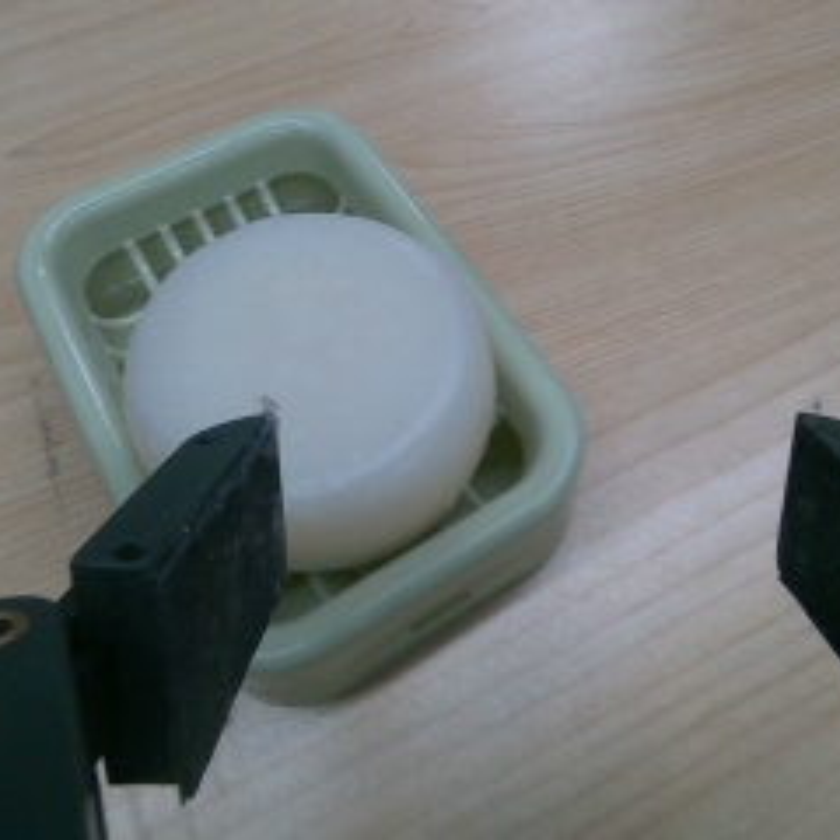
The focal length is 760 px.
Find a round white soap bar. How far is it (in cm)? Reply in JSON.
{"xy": [309, 323], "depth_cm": 13.6}
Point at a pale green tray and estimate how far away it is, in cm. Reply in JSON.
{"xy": [288, 166], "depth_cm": 18.7}
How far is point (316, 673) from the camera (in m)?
0.14
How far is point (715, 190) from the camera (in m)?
0.21
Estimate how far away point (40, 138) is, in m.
0.22
